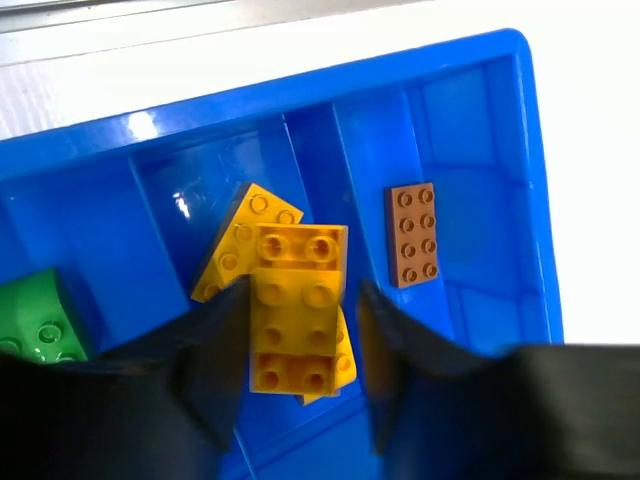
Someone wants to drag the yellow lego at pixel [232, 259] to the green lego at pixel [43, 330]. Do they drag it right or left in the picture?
Left

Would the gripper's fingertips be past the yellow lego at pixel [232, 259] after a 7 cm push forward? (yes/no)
Yes

